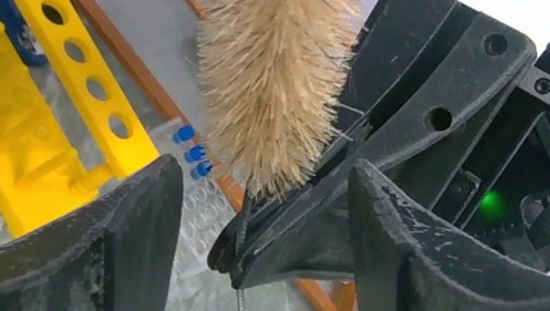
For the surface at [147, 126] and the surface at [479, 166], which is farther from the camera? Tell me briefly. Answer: The surface at [147, 126], by depth.
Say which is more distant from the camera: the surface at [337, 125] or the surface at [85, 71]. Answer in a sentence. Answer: The more distant is the surface at [85, 71].
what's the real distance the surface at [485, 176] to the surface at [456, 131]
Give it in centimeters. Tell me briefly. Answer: About 3.0 centimeters apart.
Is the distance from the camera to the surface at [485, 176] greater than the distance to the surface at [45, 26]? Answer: No
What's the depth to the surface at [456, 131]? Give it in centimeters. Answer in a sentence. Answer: It's 18.7 centimeters away.
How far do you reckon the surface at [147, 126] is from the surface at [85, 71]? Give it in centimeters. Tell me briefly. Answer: roughly 15.9 centimeters
